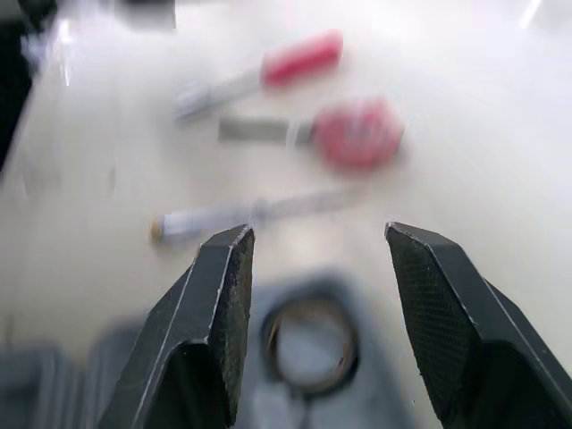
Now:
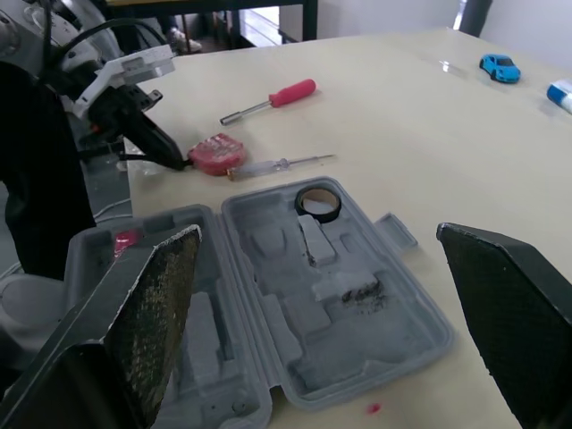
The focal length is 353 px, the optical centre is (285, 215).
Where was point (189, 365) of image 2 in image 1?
out of view
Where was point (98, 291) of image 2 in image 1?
on the gripper
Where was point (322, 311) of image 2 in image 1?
out of view
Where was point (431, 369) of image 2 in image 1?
out of view
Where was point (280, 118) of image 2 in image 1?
[277, 101]
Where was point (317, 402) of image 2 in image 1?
out of view
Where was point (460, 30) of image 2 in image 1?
out of view
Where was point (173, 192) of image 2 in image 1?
[50, 262]
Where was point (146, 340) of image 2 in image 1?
on the gripper
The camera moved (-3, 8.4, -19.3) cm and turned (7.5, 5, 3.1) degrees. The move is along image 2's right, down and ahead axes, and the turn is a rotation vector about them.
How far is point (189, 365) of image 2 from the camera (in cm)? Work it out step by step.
Match in image 1: out of view, so can't triangulate
Depth by eye ≈ 21.8 cm
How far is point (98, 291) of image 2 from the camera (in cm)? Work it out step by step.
Match in image 1: it moves with the camera, so can't triangulate
Depth by eye ≈ 6.2 cm
